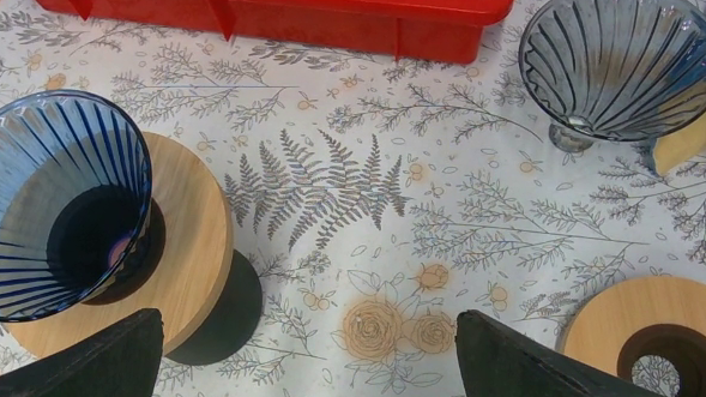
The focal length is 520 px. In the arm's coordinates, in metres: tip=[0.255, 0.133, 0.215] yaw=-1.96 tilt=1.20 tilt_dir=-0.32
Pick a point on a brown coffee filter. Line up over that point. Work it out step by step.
Brown coffee filter: at (667, 318)
Spot straight below the gripper: (364, 385)
Gap right in the image: about 0.181 m
Gap up in the image: about 0.032 m
Image right, in the arm's axes = (cos(yaw), sin(yaw)) = (cos(-1.96), sin(-1.96)) = (-0.379, -0.925)
Image up, in the arm's axes = (-sin(yaw), cos(yaw)) = (0.925, -0.379)
Move = gap right * image right + gap up * image up = 0.181 * (-0.379, -0.925) + 0.032 * (0.925, -0.379) = (-0.039, -0.180) m
Goal = tip + move = (0.255, 0.133) + (-0.039, -0.180) = (0.216, -0.047) m
Distance to move = sqrt((-0.039)^2 + (-0.180)^2) = 0.184 m
Lined up already (within 0.02 m)? 0.184 >= 0.02, so no
